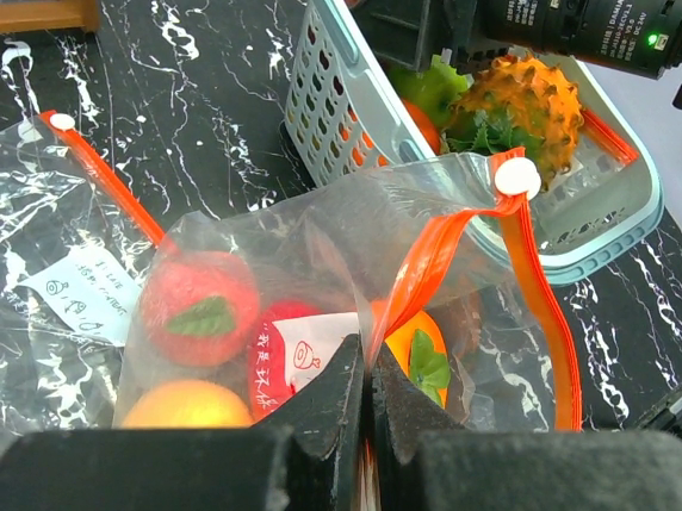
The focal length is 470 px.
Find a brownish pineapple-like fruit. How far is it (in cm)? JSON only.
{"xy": [531, 101], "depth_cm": 31.9}
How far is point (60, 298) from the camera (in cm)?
31.4
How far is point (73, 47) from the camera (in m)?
0.381
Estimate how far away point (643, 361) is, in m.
0.521
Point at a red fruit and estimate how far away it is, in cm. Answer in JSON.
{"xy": [197, 307], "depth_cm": 28.4}
